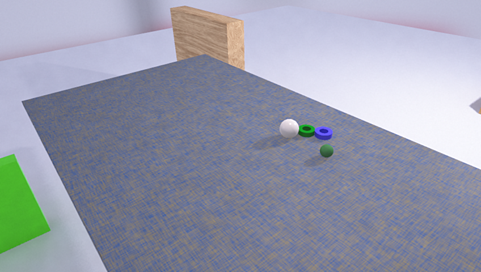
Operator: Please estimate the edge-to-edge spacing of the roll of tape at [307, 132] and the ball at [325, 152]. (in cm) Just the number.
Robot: 10.0
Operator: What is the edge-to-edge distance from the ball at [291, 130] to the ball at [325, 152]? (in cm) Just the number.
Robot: 10.7
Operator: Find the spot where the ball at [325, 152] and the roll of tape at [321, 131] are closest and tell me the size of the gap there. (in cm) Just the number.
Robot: 7.6
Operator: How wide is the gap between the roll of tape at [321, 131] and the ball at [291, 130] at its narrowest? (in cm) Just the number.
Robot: 6.1
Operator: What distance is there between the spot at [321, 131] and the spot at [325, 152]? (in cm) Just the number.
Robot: 16.5
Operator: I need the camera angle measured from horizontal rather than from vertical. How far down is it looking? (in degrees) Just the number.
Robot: 32
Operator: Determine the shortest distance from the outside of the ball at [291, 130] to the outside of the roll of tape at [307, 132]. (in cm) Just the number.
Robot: 1.0
